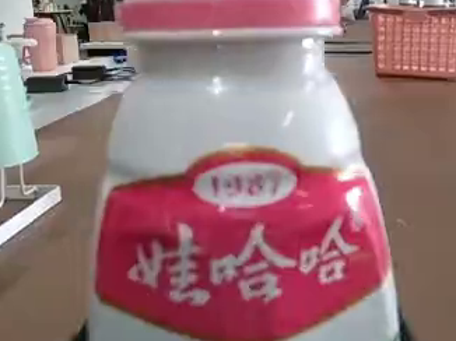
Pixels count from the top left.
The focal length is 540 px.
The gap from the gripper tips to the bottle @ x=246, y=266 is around 8.6 centimeters.
